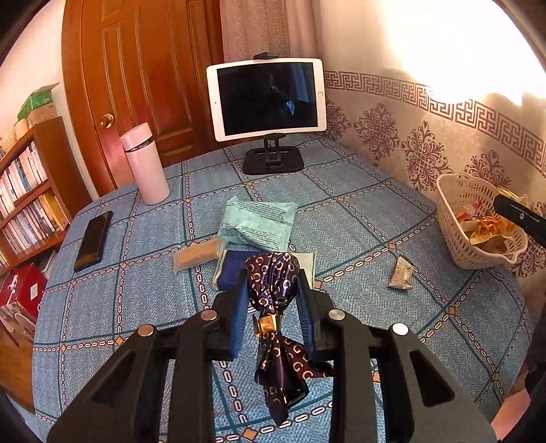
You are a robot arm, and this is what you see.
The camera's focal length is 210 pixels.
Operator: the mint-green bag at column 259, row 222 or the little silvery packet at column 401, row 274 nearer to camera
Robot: The little silvery packet.
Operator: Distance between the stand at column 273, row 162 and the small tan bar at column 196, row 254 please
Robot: Around 27.7 centimetres.
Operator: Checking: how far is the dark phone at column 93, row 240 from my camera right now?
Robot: Around 30.8 centimetres.
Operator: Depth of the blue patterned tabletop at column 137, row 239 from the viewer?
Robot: Around 31.1 centimetres.
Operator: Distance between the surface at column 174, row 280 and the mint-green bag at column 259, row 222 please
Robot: Around 13.9 centimetres.
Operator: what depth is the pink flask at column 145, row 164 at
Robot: Around 33.9 centimetres.
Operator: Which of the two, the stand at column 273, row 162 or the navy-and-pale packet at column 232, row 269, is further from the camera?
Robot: The stand.
